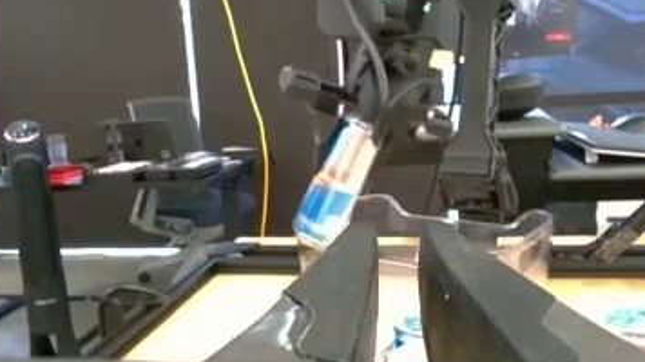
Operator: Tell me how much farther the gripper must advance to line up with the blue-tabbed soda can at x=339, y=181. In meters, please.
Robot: Around 0.402 m.
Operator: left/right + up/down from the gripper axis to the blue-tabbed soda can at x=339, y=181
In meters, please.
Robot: Right 0.001 m / down 0.157 m.
